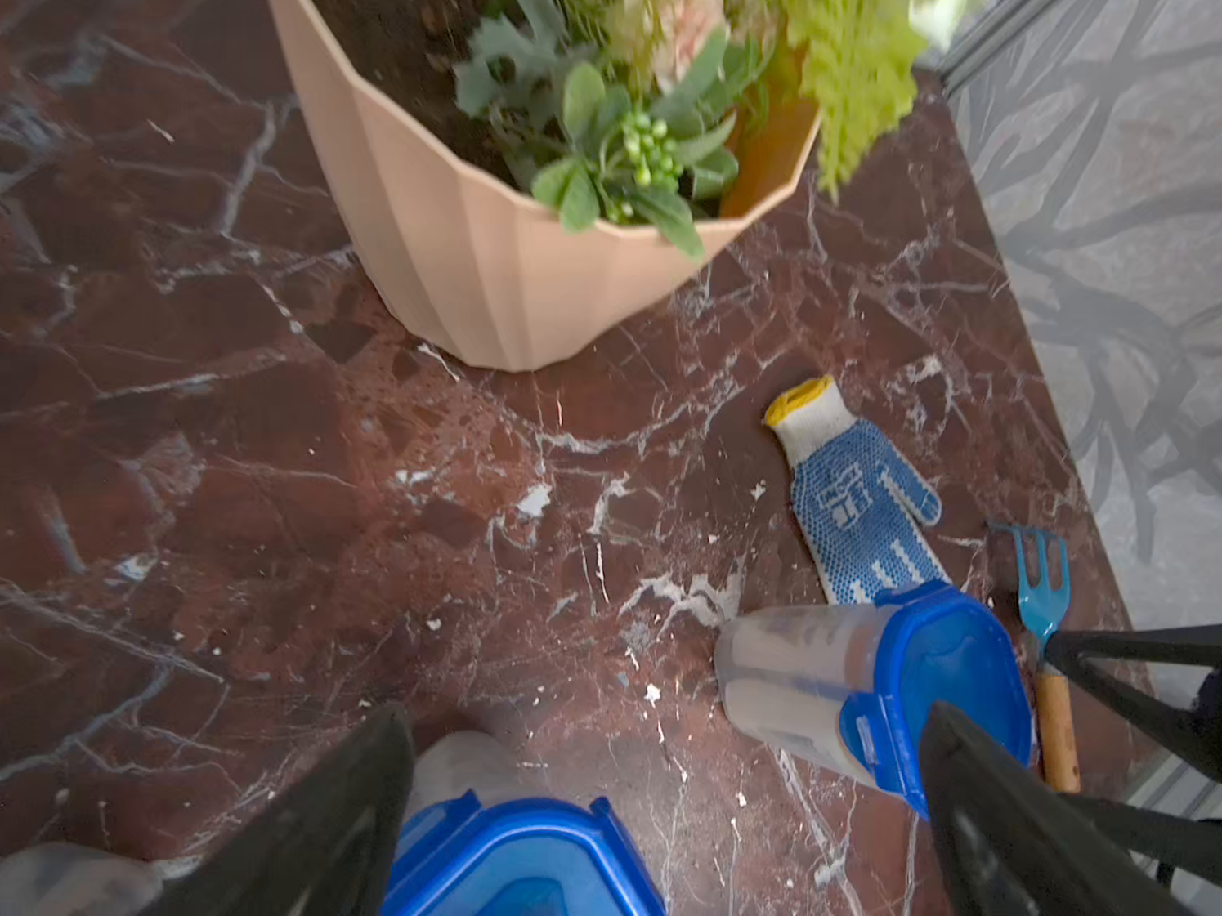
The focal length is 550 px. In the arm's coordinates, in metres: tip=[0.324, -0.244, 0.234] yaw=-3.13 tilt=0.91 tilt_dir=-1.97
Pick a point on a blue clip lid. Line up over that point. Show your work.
Blue clip lid: pixel (946, 648)
Going straight down, the gripper lands at: (466, 669)
Error right in the picture ≈ 0.172 m
Error up in the picture ≈ 0.009 m
Picture right, in the arm's axes = (cos(yaw), sin(yaw)) = (cos(-3.13), sin(-3.13)) = (-1.000, -0.012)
Picture up, in the arm's axes = (-sin(yaw), cos(yaw)) = (0.012, -1.000)
Move = error right × picture right + error up × picture up = 0.172 × (-1.000, -0.012) + 0.009 × (0.012, -1.000) = (-0.172, -0.011) m
New position = tip + move = (0.324, -0.244) + (-0.172, -0.011) = (0.152, -0.255) m
Length of the move = √((-0.172)² + (-0.011)²) = 0.172 m
Lined up before moving (within 0.02 m)? 0.172 ≥ 0.02, so no
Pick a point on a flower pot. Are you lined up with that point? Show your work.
Flower pot: pixel (510, 291)
Going straight down, the gripper lands at: (466, 669)
Error right in the picture ≈ -0.019 m (as if seen from straight overhead; perspective puts the point's pixel right of the landing spot)
Error up in the picture ≈ 0.125 m
Picture right, in the arm's axes = (cos(yaw), sin(yaw)) = (cos(-3.13), sin(-3.13)) = (-1.000, -0.012)
Picture up, in the arm's axes = (-sin(yaw), cos(yaw)) = (0.012, -1.000)
Move = error right × picture right + error up × picture up = -0.019 × (-1.000, -0.012) + 0.125 × (0.012, -1.000) = (0.021, -0.125) m
New position = tip + move = (0.324, -0.244) + (0.021, -0.125) = (0.345, -0.369) m
Length of the move = √(0.021² + (-0.125)²) = 0.127 m
Lined up (within 0.02 m)? 0.127 ≥ 0.02, so no
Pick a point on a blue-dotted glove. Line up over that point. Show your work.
Blue-dotted glove: pixel (864, 498)
Going straight down, the gripper lands at: (466, 669)
Error right in the picture ≈ 0.282 m
Error up in the picture ≈ 0.107 m
Picture right, in the arm's axes = (cos(yaw), sin(yaw)) = (cos(-3.13), sin(-3.13)) = (-1.000, -0.012)
Picture up, in the arm's axes = (-sin(yaw), cos(yaw)) = (0.012, -1.000)
Move = error right × picture right + error up × picture up = 0.282 × (-1.000, -0.012) + 0.107 × (0.012, -1.000) = (-0.281, -0.110) m
New position = tip + move = (0.324, -0.244) + (-0.281, -0.110) = (0.043, -0.354) m
Length of the move = √((-0.281)² + (-0.110)²) = 0.302 m
Lined up before moving (within 0.02 m)? 0.302 ≥ 0.02, so no
